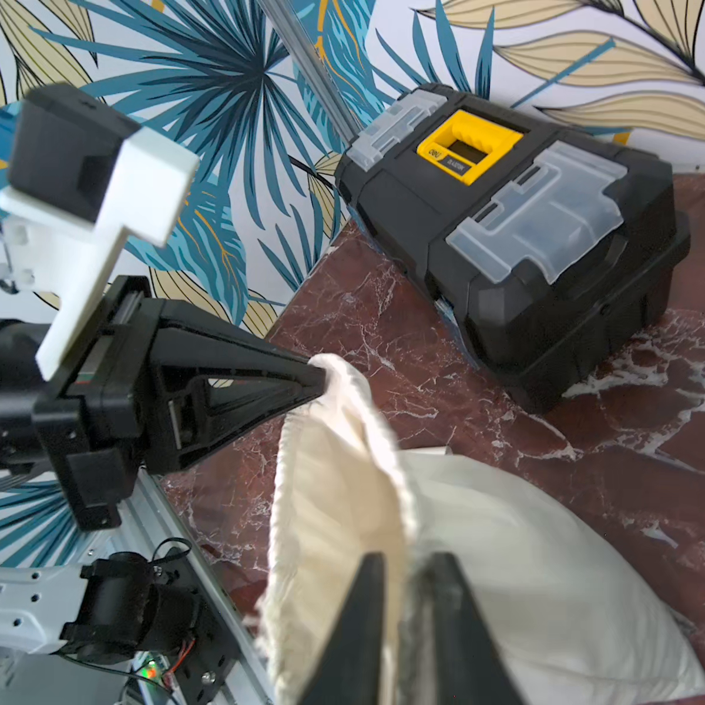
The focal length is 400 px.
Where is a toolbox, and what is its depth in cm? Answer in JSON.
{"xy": [527, 221], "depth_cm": 32.2}
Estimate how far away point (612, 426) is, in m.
0.39
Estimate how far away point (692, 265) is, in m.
0.43
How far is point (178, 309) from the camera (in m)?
0.19
